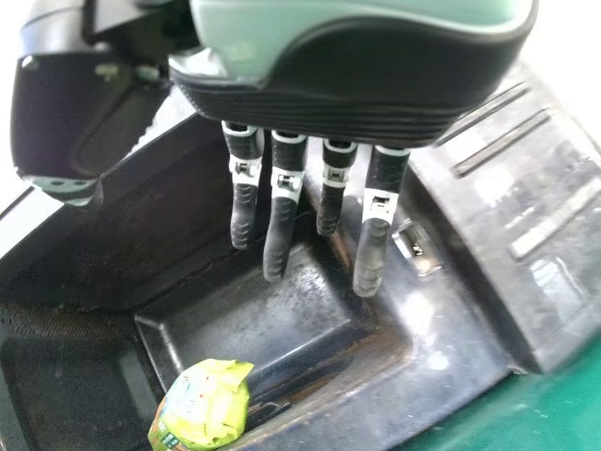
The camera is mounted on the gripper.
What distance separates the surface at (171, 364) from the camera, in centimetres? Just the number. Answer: 53.4
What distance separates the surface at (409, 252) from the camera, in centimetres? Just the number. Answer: 17.3
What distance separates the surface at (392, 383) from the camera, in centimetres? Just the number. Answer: 15.3
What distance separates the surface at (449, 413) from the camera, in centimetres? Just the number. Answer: 14.3
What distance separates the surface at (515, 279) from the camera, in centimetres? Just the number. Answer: 13.4
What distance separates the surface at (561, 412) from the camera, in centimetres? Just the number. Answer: 10.0
